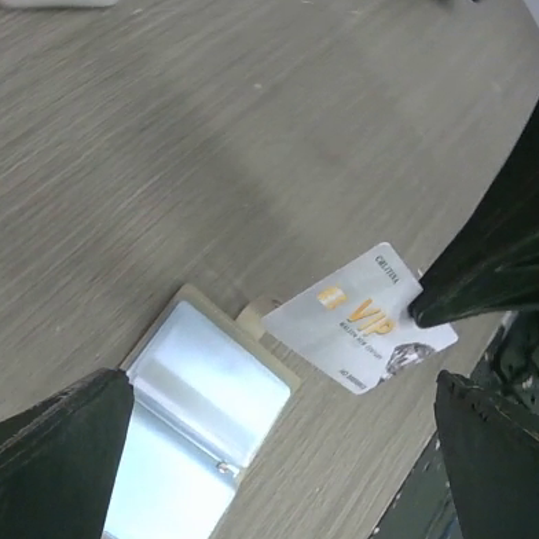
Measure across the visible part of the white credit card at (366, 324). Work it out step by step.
Actual size ≈ 5.5 cm
Edge pixels: (309, 361), (421, 290)
Size in the image = √((421 − 309)² + (361 − 290)²) = 133 px
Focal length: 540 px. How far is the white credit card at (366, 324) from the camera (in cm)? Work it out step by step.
Distance from the camera = focal length × actual size ÷ size in the image = 540 × 5.5 ÷ 133 = 22.3 cm
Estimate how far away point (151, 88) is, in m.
0.34
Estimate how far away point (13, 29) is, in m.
0.30
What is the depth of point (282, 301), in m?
0.37
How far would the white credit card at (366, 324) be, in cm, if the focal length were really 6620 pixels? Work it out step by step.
Distance from the camera = focal length × actual size ÷ size in the image = 6620 × 5.5 ÷ 133 = 273.8 cm
